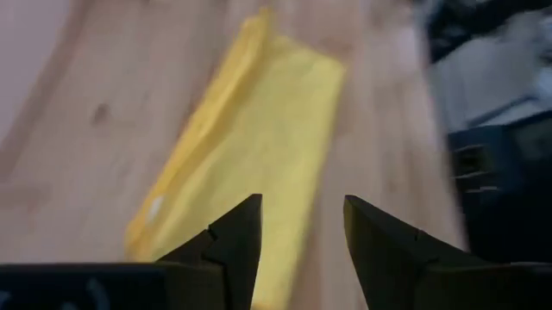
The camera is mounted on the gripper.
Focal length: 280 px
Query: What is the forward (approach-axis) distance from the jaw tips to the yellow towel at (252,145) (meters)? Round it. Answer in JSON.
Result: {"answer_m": 0.17}
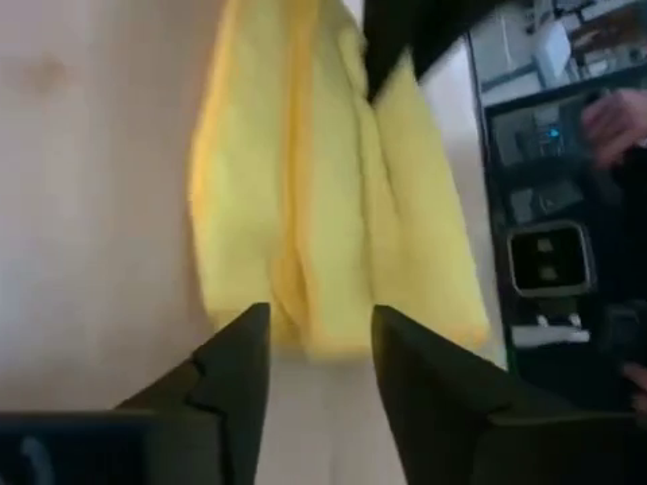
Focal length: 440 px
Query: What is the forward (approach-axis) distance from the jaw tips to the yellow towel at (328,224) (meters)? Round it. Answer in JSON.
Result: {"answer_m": 0.06}
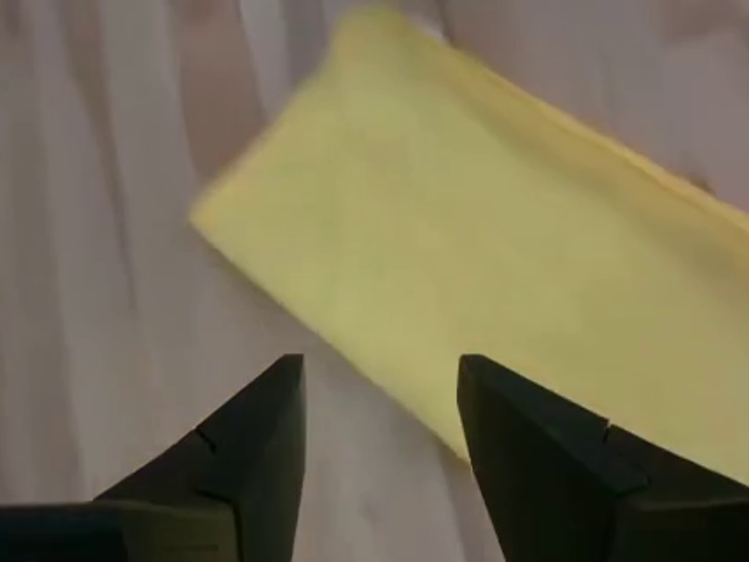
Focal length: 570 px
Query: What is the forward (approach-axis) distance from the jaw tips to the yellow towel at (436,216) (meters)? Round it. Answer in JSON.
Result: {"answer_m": 0.15}
